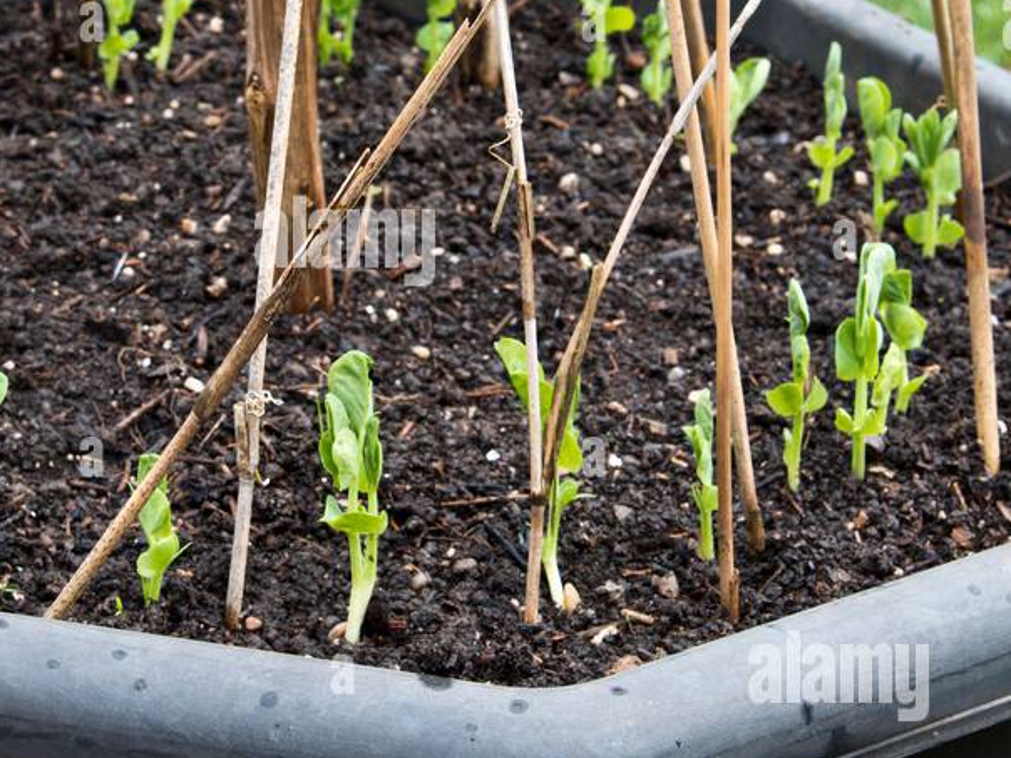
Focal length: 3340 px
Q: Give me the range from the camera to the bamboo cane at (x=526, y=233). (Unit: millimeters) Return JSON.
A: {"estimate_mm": 1006}
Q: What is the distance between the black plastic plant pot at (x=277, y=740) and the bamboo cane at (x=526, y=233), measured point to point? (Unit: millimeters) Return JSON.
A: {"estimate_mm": 198}
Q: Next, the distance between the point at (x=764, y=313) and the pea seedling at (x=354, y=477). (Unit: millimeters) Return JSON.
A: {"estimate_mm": 236}
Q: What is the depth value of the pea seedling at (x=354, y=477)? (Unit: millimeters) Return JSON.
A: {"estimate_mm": 994}
